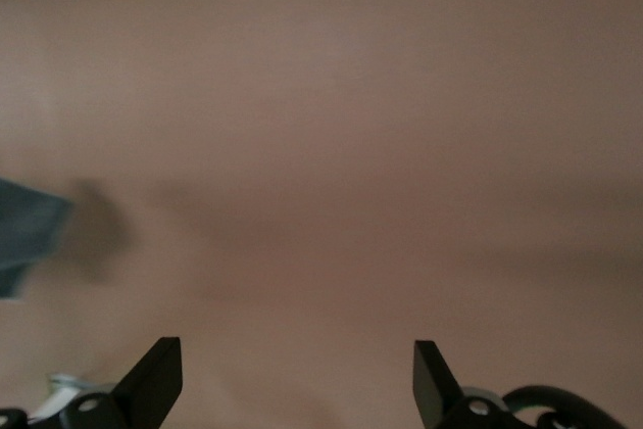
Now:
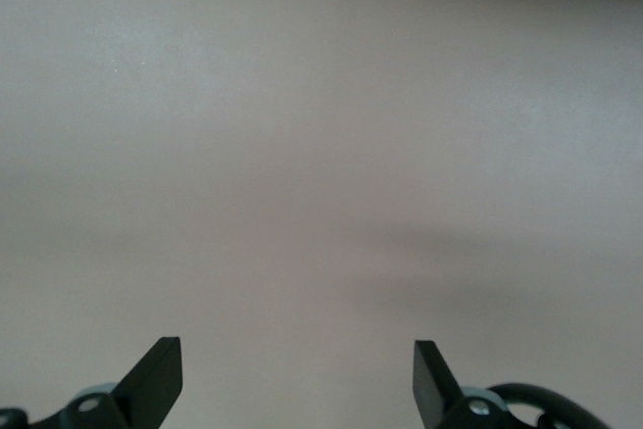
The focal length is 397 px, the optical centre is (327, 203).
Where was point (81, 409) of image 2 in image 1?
on the gripper
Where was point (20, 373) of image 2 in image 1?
[282, 371]
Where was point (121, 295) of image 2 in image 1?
[359, 305]
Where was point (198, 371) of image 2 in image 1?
hidden
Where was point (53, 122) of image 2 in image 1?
[285, 148]
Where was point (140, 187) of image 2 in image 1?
[367, 199]
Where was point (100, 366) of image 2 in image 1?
[345, 370]
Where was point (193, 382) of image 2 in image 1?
hidden
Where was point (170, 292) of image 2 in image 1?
[406, 301]
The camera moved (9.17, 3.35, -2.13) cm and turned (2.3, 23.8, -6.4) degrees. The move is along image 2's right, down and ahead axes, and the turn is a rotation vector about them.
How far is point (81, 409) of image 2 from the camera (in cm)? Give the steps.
Same point in image 1: it moves with the camera, so can't triangulate
Depth by eye ~ 10.1 cm
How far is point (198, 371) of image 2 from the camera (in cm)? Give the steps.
Same point in image 1: hidden, so can't triangulate
Depth by eye ~ 61.9 cm
